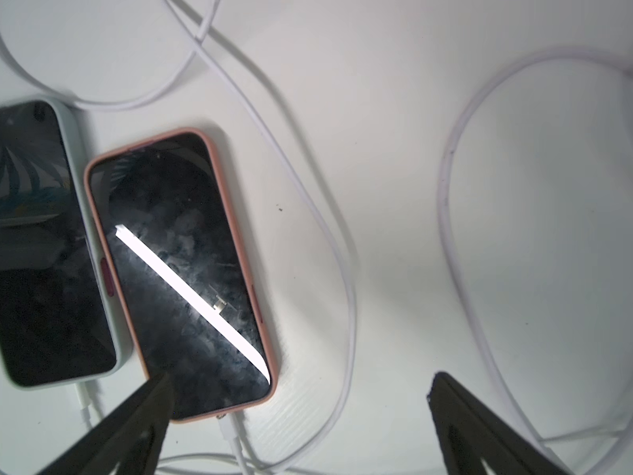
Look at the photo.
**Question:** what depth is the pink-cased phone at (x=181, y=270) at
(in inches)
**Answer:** 5.8

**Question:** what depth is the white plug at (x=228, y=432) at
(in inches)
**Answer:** 6.2

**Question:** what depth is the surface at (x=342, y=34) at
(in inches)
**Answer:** 5.8

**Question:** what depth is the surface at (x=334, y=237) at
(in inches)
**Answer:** 6.2

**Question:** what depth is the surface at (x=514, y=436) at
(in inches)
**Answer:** 2.7

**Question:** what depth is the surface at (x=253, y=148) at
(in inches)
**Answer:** 6.0

